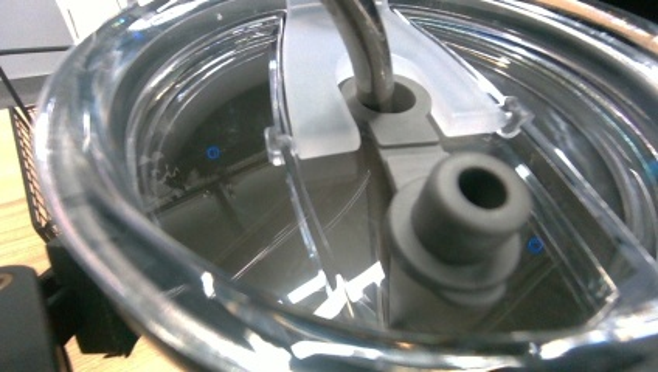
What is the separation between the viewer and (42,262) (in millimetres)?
260

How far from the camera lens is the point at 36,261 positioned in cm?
26.0

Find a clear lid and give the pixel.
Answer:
(233, 303)
